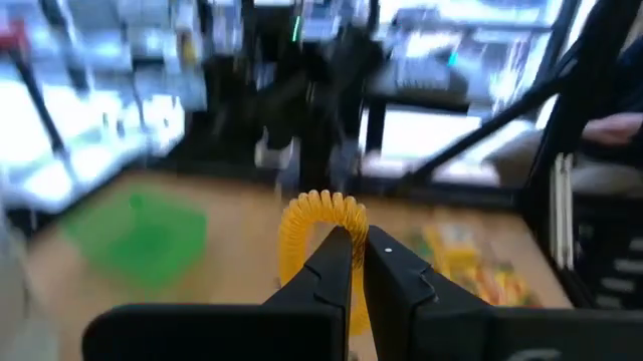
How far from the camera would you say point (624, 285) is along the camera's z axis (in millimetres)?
540

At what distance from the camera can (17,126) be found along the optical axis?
2.82 meters

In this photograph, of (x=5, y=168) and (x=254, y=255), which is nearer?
(x=254, y=255)

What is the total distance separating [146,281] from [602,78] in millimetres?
622

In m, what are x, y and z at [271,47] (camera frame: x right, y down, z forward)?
(-0.062, -0.162, 0.384)

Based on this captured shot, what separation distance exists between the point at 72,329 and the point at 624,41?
2.306ft

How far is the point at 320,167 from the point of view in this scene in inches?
21.63

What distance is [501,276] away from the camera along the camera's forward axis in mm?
411

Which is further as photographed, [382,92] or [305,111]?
[382,92]

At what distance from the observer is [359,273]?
9.9 cm

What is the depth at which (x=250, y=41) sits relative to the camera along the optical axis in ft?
1.24

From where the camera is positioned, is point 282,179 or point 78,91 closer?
point 282,179

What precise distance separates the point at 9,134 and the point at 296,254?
3.76 metres

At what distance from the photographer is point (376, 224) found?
0.51 meters

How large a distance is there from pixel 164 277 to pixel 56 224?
0.725 ft

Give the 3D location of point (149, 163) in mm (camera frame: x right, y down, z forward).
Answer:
(-344, -39, 635)

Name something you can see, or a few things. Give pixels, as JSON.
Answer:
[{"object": "yellow rubber band", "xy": [293, 237]}]

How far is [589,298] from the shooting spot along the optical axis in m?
0.39
